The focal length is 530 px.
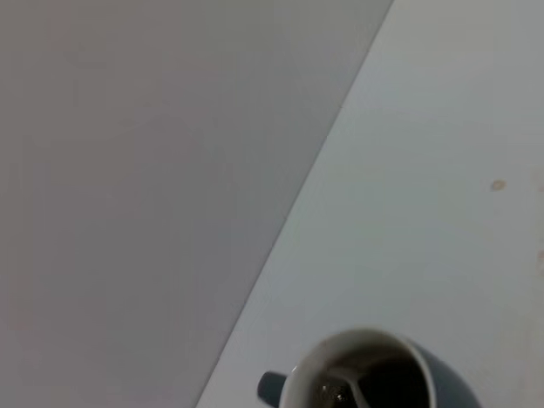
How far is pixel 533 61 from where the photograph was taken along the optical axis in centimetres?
41.6

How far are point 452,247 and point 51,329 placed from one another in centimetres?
26.3

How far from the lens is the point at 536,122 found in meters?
0.384

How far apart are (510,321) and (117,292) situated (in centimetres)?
24.5

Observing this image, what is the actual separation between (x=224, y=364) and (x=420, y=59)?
0.319m

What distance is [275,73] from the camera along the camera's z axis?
0.443 meters

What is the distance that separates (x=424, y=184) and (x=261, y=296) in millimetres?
158

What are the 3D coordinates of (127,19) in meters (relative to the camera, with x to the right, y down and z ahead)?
(-0.090, -0.115, 0.333)

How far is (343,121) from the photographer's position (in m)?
0.500

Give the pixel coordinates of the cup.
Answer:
(448,383)

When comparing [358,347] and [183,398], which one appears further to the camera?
[183,398]

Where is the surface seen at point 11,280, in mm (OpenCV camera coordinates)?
(-144, 42, 296)

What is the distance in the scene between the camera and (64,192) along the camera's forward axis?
12.40 inches

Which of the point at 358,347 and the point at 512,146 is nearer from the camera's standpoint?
the point at 358,347

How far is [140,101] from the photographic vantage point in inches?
13.71

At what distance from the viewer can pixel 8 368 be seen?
0.985ft

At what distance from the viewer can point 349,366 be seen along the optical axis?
0.289 meters

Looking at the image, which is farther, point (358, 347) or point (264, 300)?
point (264, 300)
